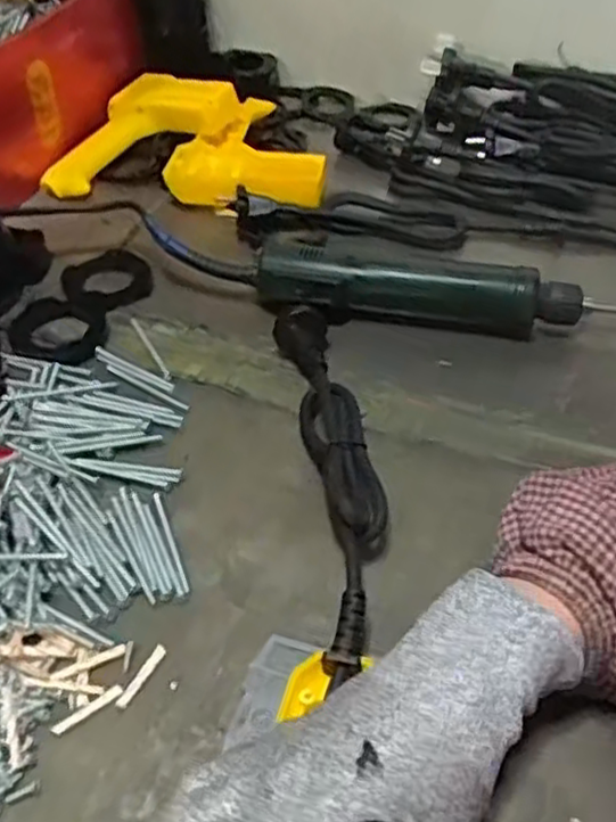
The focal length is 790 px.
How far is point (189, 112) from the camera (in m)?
0.625
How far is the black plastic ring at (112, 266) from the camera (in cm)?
55.3
